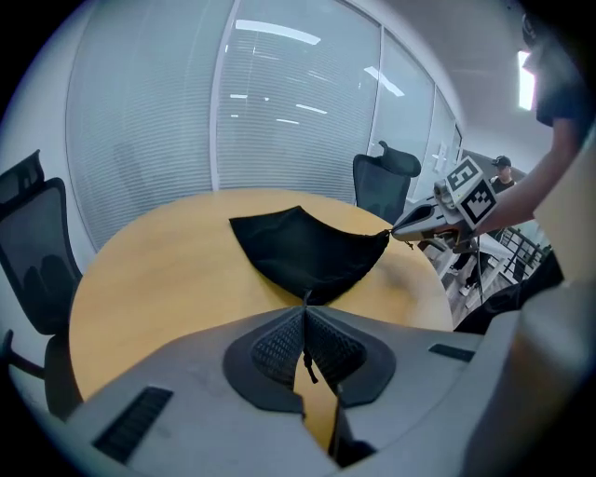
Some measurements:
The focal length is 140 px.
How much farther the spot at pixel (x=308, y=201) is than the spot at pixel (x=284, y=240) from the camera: 31.8 cm.
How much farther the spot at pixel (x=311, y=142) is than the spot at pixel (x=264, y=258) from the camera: 53.1 cm.
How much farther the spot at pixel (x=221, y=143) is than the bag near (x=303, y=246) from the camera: 30.8 cm.
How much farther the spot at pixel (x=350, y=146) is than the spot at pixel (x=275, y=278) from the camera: 67.7 cm.
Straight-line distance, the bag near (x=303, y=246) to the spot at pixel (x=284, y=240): 4.5 cm.
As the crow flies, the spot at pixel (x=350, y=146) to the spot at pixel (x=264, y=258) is 105.3 cm.
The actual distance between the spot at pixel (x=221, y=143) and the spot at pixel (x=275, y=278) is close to 78.3 cm.
